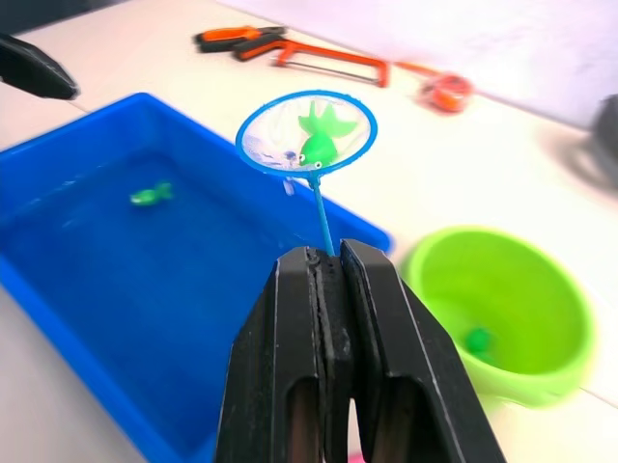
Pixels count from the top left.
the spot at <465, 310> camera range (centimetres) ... 29.7
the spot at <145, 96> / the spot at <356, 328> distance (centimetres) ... 38.5
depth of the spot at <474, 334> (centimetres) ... 28.1
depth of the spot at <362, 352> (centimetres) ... 6.3
